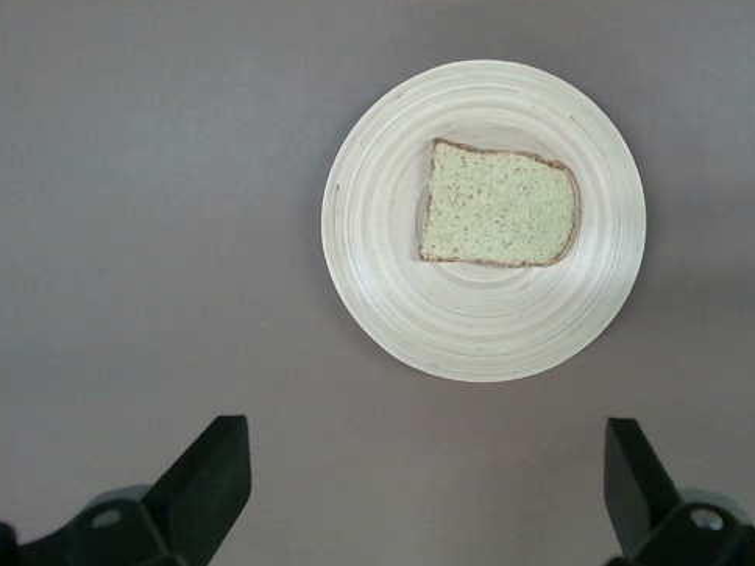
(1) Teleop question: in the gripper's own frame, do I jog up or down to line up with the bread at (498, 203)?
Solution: up
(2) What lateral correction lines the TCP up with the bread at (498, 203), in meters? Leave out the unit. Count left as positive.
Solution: -0.041
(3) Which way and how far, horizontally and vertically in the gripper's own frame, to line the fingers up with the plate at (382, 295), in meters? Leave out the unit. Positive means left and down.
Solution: (+0.070, +0.043)
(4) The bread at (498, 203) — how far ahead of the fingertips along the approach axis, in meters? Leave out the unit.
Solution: 0.413
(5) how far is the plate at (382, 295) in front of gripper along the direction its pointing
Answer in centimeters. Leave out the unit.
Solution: 42.0
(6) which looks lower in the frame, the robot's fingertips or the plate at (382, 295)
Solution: the robot's fingertips
